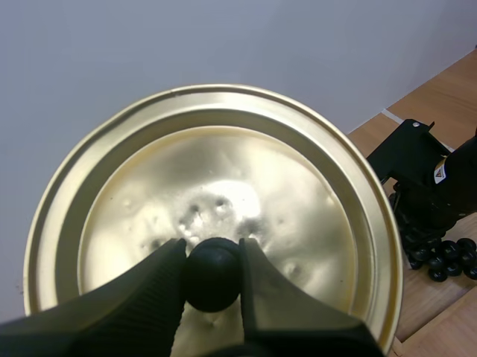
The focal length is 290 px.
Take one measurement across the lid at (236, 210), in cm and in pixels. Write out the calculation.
Physical span ≈ 16.5 cm
Endpoints: (46, 190), (396, 227)
Span in the image = √((396 − 46)² + (227 − 190)²) = 352 px
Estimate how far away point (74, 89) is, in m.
0.266
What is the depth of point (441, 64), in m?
0.578
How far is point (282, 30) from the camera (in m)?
0.342
